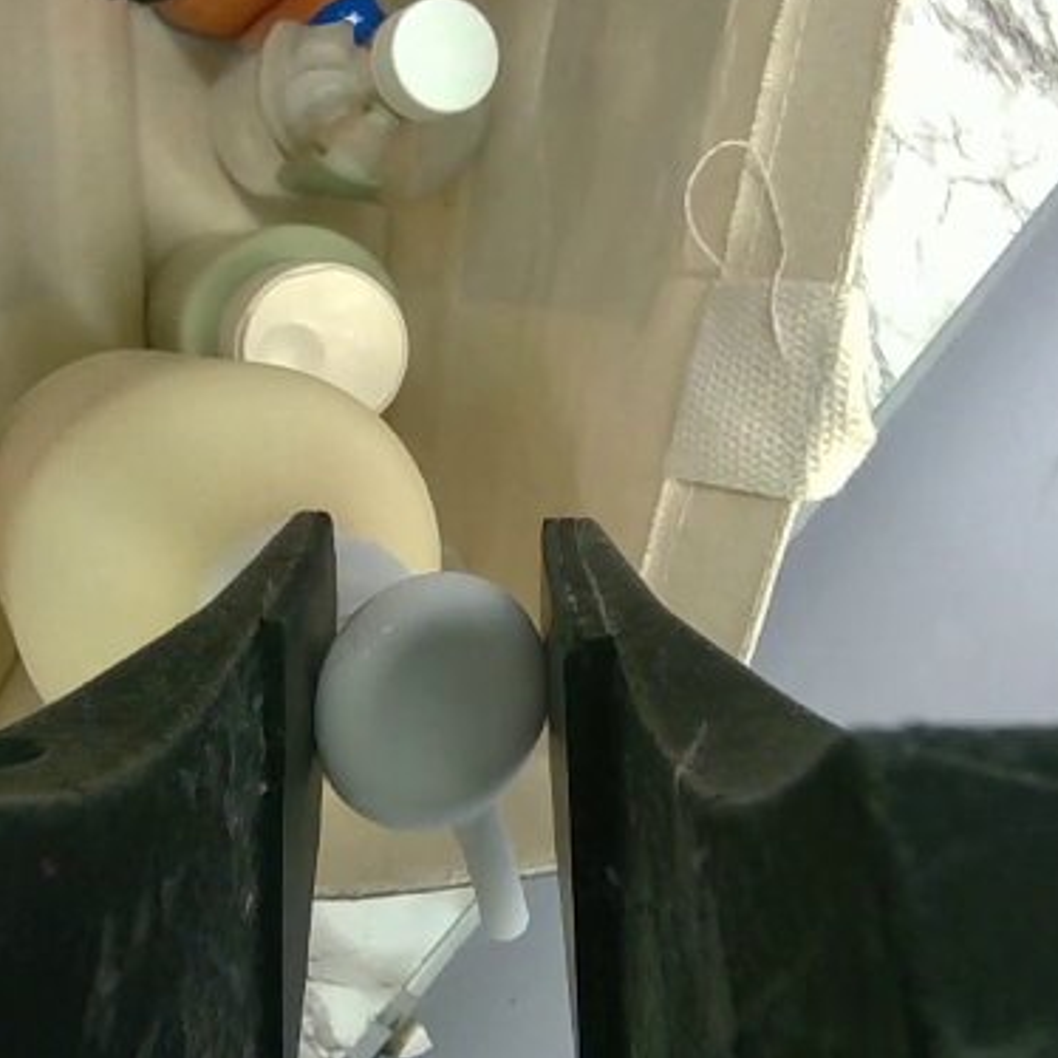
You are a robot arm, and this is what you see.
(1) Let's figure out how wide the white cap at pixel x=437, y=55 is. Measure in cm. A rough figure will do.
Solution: ~3 cm
